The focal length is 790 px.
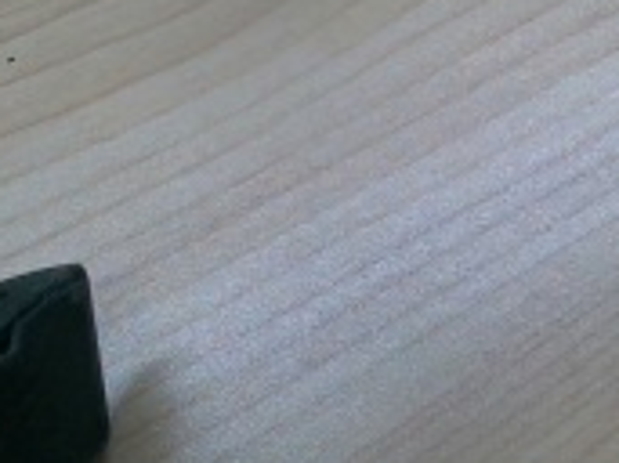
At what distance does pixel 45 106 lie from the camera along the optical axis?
12.5 cm

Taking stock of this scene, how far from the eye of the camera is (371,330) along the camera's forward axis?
4.04 inches

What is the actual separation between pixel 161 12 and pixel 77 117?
0.075ft

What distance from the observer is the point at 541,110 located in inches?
4.56

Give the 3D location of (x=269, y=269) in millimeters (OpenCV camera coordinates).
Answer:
(-5, 5, 108)

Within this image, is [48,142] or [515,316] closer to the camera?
[515,316]

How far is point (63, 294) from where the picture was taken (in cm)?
8.1

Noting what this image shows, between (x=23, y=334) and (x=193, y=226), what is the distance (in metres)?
0.04

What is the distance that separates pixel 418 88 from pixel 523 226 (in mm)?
28

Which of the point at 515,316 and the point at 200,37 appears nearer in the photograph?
the point at 515,316

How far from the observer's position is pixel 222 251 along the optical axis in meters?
0.11

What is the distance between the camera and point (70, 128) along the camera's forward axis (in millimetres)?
123

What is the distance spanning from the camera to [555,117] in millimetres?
115

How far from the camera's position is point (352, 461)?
9.5 centimetres

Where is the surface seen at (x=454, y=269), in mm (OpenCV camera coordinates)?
(20, 5, 105)

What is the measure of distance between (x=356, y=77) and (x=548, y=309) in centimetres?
4.7

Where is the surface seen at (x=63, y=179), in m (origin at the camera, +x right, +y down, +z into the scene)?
(-0.035, -0.008, 0.119)

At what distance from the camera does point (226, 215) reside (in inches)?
4.44

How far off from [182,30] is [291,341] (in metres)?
0.06

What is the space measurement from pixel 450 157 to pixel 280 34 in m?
0.04

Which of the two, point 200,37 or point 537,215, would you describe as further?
point 200,37
